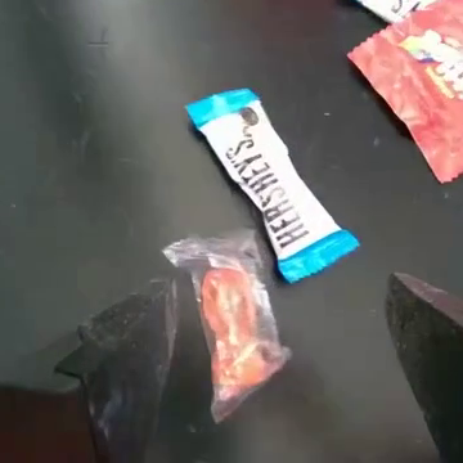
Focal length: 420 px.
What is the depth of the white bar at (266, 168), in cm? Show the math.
Real size ≈ 9.3 cm
Opposite edges: (222, 91), (324, 267)
Size in pixels = √((324 - 222)² + (267 - 91)²) = 203 px
Depth = focal length · real size / size in pixels = 420 · 9.3 / 203 = 19.2 cm
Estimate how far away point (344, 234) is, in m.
0.177
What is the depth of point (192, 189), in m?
0.190
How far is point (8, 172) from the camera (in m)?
0.181
